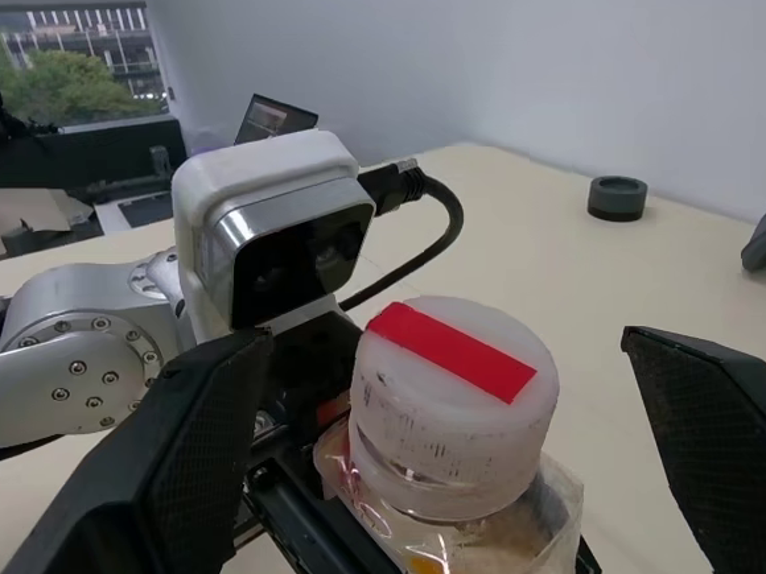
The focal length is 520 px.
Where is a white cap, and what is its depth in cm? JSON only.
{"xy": [445, 451], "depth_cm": 8.9}
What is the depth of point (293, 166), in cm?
12.9
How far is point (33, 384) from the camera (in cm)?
18.1
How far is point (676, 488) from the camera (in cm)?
8.4
